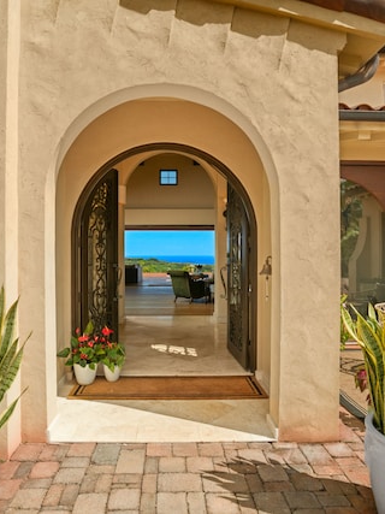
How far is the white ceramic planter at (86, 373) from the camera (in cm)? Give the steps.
Edge pixels: (72, 368), (97, 368)
True size ≈ 28.7 cm
Apparent size = 97 − 72 = 25 px
Focal length ≈ 380 px
Depth = focal length × true size ÷ apparent size = 380 × 28.7 ÷ 25 = 436.2 cm
